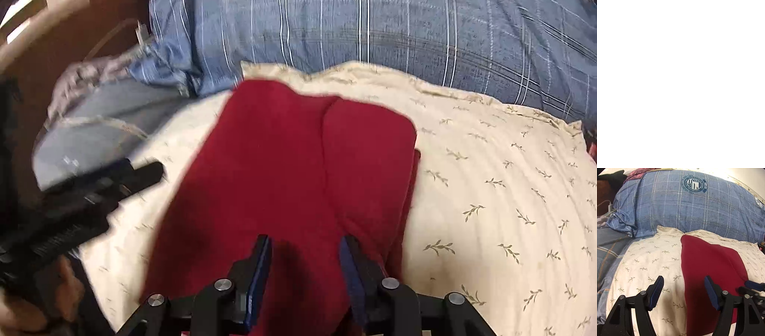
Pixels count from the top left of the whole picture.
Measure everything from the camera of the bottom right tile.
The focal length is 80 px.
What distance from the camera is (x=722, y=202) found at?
1.237 feet

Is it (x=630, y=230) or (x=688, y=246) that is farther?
(x=630, y=230)

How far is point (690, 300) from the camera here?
5.29 inches

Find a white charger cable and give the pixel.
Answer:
[610, 205]

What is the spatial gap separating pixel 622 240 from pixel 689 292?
413 millimetres

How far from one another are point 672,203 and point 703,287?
1.401 ft

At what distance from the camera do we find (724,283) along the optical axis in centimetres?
15.4

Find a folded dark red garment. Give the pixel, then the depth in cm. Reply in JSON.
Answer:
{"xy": [710, 265], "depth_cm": 18.9}

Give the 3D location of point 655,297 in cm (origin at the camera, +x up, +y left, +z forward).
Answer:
(-5.0, 2.9, 7.5)

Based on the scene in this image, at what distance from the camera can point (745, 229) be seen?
41.0 cm

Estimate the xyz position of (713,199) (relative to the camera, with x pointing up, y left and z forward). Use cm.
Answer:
(32.0, -18.8, 37.3)

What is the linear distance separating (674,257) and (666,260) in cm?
3.1

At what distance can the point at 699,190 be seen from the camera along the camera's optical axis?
1.168 ft

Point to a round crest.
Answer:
[693, 184]

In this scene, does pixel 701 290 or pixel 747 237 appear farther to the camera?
pixel 747 237

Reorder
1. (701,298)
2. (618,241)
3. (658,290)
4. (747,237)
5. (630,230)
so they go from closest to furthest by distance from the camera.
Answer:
1. (658,290)
2. (701,298)
3. (618,241)
4. (630,230)
5. (747,237)

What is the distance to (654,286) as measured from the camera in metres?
0.085

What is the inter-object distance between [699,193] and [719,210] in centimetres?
15.8

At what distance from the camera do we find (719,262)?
0.197 meters

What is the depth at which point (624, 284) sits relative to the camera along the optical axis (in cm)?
18.1
